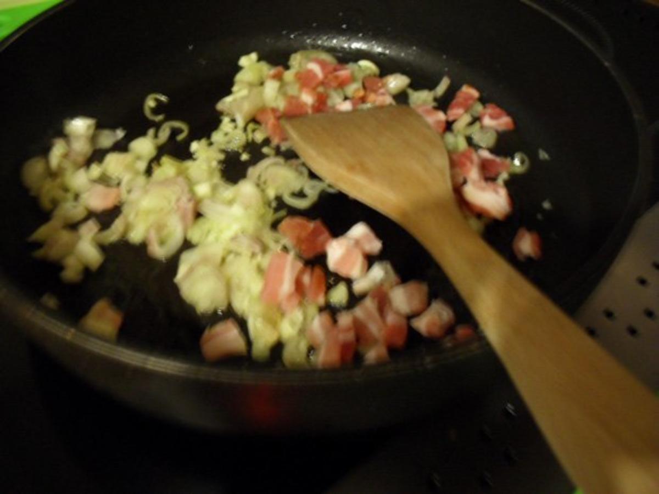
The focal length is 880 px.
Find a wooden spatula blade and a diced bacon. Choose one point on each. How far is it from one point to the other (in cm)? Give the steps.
Wooden spatula blade: at (375, 156), depth ≈ 30.3 cm
Diced bacon: at (281, 281), depth ≈ 28.7 cm
Difference across the image ≈ 5.3 cm
Depth difference = 30.3 - 28.7 = 1.6 cm
Total distance = √(difference across the image² + depth difference²) = √(5.3² + 1.6²) = 5.5 cm
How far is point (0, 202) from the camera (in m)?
0.311
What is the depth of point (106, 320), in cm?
28.2
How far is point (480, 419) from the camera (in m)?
0.259
